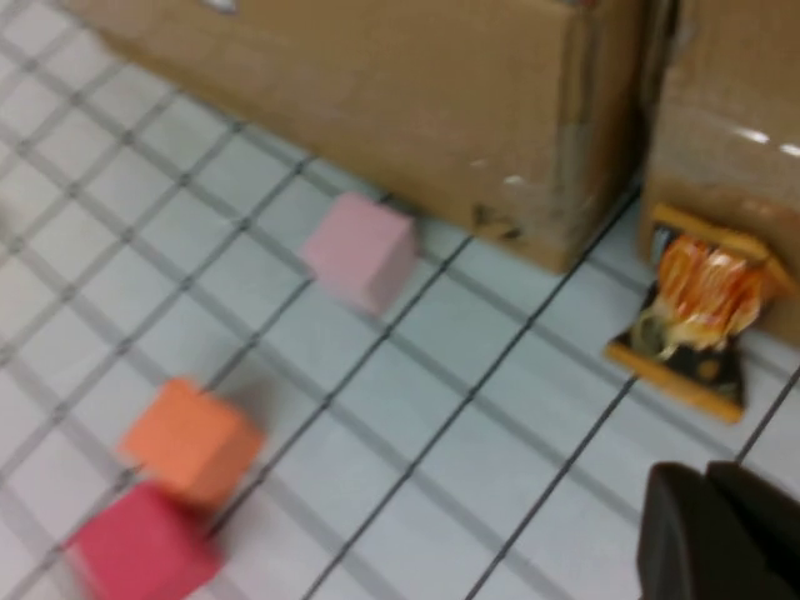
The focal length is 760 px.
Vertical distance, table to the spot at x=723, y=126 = 0.125 meters
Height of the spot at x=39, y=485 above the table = 0.000 meters
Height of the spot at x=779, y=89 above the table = 0.145 meters
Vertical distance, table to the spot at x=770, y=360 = 0.000 meters
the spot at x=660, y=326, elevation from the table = 0.029 meters
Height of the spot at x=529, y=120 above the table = 0.113 meters
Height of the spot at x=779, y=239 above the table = 0.080 meters
